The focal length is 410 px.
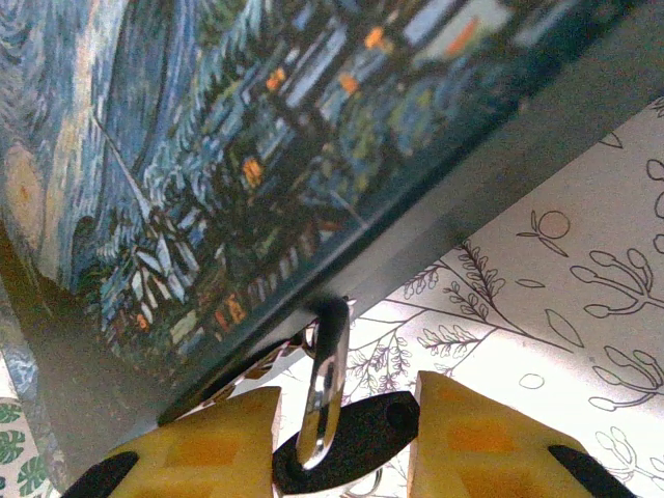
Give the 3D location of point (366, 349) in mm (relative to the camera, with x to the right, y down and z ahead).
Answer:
(11, 33, 135)

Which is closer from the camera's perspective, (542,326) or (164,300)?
(164,300)

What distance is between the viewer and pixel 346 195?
5.1cm

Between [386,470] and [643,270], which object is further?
[386,470]

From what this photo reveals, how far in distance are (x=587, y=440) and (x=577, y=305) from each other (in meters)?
0.035

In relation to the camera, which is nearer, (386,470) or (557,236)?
(557,236)

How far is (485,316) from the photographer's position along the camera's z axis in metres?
0.111

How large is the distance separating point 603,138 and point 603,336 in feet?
0.150

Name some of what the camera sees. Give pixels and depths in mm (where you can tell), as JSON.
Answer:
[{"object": "thin silvery shackle", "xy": [329, 375], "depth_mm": 66}, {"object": "starry-night tin", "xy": [209, 134]}, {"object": "padlock", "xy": [352, 441], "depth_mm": 79}]

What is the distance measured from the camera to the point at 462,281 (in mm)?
113

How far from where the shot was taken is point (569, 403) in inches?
3.99

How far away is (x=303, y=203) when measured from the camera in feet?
0.162

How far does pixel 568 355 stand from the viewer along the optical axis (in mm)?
100

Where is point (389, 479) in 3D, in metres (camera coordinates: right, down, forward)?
(0.019, 0.079, 0.137)

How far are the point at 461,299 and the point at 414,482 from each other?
2.24 inches

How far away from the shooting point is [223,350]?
0.204 ft

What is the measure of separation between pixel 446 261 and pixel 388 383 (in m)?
0.046

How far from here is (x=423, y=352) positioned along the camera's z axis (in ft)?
0.404
